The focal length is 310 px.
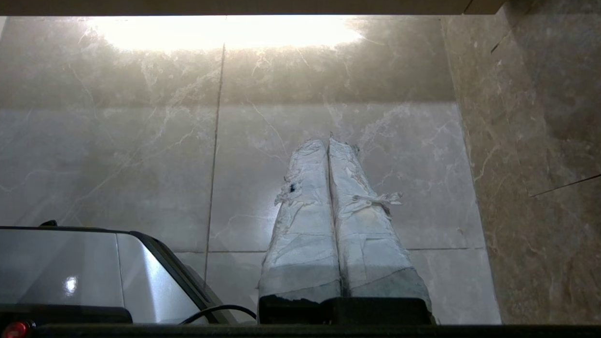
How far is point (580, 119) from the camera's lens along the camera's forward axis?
42.4 centimetres

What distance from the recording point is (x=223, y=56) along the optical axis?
76.1cm

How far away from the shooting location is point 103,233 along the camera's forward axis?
0.39 m

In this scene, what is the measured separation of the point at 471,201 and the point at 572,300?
24.6cm

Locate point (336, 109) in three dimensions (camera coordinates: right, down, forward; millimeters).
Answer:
(83, -137, 718)

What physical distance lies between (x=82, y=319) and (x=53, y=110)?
565 millimetres

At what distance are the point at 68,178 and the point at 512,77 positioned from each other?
906 mm

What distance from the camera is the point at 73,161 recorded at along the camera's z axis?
2.196 feet

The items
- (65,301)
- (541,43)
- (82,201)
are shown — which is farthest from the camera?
(82,201)

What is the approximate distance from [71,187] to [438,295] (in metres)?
0.79

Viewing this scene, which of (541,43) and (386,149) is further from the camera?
(386,149)

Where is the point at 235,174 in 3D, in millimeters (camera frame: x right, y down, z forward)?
(-140, 11, 661)

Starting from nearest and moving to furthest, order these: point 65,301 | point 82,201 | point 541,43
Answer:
point 65,301, point 541,43, point 82,201

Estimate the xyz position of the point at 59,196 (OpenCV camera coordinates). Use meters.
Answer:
(-0.511, 0.059, 0.644)

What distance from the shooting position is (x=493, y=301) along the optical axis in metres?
0.61

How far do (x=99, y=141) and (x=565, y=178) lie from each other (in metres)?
0.88

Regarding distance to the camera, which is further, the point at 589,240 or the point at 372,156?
the point at 372,156

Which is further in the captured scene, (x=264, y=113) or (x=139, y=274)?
(x=264, y=113)

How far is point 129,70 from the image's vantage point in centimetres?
74.8

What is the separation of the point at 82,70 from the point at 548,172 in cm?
99.1

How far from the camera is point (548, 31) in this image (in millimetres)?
472

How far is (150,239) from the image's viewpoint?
1.369 ft

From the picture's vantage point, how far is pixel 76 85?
0.73m
